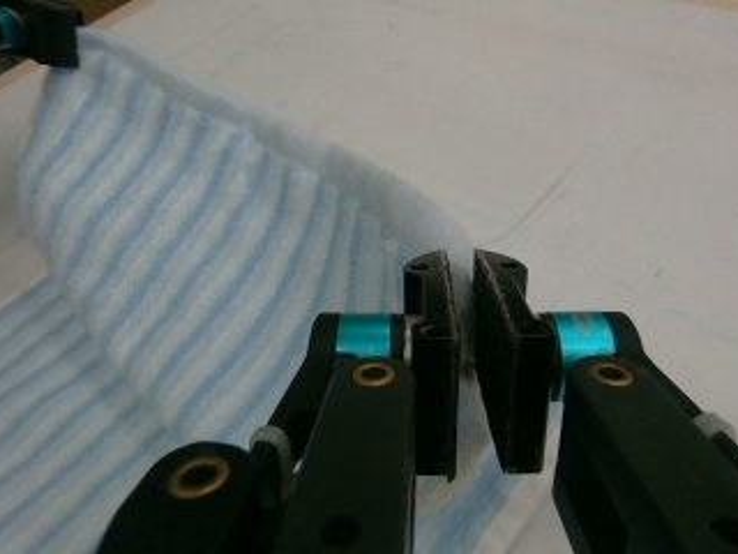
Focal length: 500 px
In this picture, how far from the camera is the towel at 185,252? 234 mm.
Which has more distance from the camera: point 402,49 or point 667,345? Point 402,49.
how much deeper in the frame is point 448,63 than point 151,423 101 mm.
Looking at this photo, would you say point 593,241 is nearer to the camera than point 10,305? Answer yes or no. Yes.
Measure the straight-line distance from point 10,305 to the towel at 185,252. 114 mm.
Judging from the image, how far is point 448,63 from point 402,49? 40 mm.
What depth does the camera see point 65,144 at? 249 mm.
